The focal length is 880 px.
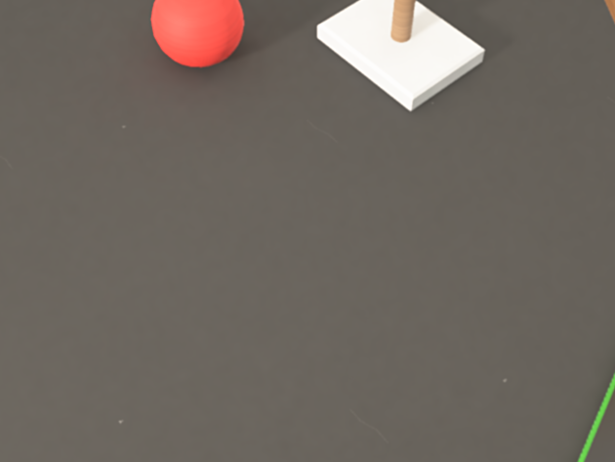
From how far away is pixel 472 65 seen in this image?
61.8cm

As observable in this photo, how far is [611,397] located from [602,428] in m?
0.019

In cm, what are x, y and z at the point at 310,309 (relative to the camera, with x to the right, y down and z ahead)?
(0.2, 4.5, 51.0)

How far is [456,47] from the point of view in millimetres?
613

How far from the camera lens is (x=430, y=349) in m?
0.495

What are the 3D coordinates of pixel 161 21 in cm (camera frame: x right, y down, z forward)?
(-9.6, -13.8, 58.6)

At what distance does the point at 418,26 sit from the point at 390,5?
2.9cm

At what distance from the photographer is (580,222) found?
545 millimetres

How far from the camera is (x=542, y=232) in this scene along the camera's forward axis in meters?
0.540

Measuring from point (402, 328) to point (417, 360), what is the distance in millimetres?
22

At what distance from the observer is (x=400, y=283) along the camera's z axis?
51.9cm

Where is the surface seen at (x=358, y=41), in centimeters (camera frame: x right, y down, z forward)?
(3.6, -13.2, 61.6)

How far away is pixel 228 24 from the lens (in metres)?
0.587

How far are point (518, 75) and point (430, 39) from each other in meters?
0.067

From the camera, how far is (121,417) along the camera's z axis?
0.472 metres

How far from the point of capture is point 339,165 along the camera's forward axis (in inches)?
22.48
